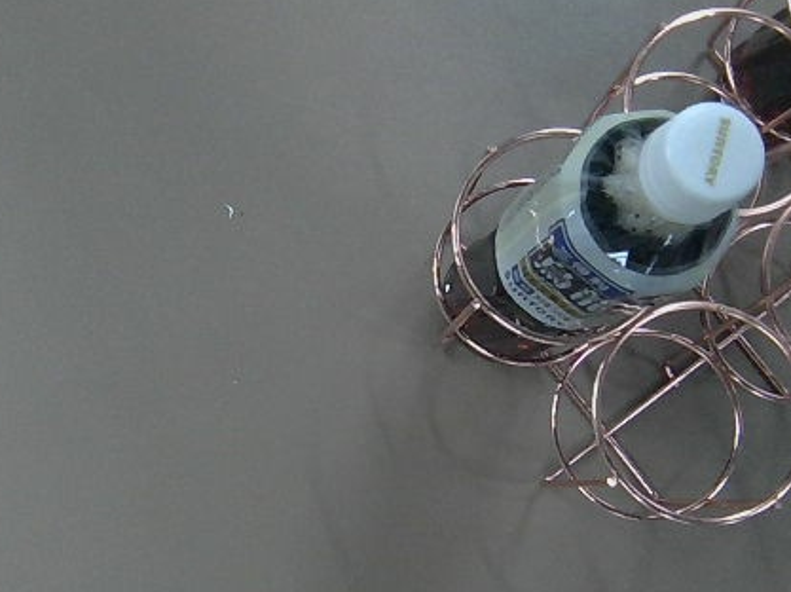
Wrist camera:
**Question:** After setting the jaws for the bottle located at 632,222 and then reaching for the cap located at 704,156, is the jaw gap too wide or too narrow?
(A) too wide (B) too narrow
**Answer:** A

**Question:** Should a claim that the bottle located at 632,222 takes up less space than the cap located at 704,156 be corrected?
(A) yes (B) no
**Answer:** A

